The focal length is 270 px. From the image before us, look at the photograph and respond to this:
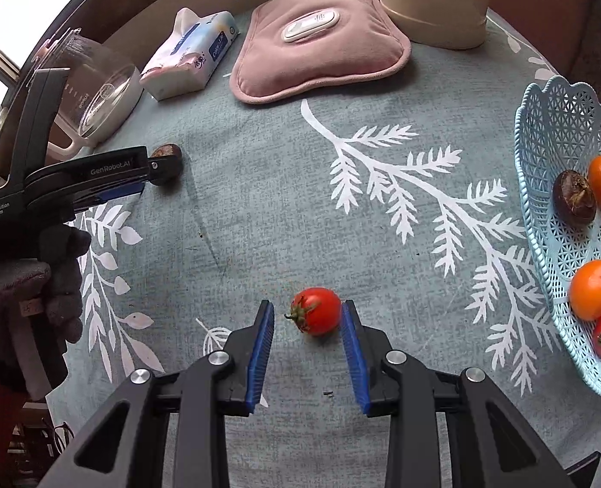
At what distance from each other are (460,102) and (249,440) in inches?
11.77

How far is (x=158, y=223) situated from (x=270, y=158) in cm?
11.8

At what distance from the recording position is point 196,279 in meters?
0.188

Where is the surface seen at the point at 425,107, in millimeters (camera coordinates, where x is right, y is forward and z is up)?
(97, 170, 107)

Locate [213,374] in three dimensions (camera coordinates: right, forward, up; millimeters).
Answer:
(-26, 70, -39)

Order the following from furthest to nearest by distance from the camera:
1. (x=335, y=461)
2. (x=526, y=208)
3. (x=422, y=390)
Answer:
(x=335, y=461)
(x=526, y=208)
(x=422, y=390)

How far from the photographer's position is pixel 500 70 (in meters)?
0.158

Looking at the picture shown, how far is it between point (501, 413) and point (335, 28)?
0.273 meters

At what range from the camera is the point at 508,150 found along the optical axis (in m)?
0.143

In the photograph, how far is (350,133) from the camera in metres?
0.178

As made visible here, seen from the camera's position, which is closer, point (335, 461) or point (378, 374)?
point (378, 374)

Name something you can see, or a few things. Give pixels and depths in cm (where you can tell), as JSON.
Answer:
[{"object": "red cherry tomato", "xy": [317, 311], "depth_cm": 12.9}, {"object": "light blue lattice basket", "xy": [566, 133]}]

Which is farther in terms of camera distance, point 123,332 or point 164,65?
point 164,65

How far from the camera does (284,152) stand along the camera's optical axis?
0.630ft

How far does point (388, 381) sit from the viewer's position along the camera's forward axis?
7.0 centimetres

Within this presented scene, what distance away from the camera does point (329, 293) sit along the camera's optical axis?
134mm

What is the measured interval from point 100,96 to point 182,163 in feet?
1.093

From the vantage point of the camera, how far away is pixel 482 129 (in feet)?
0.498
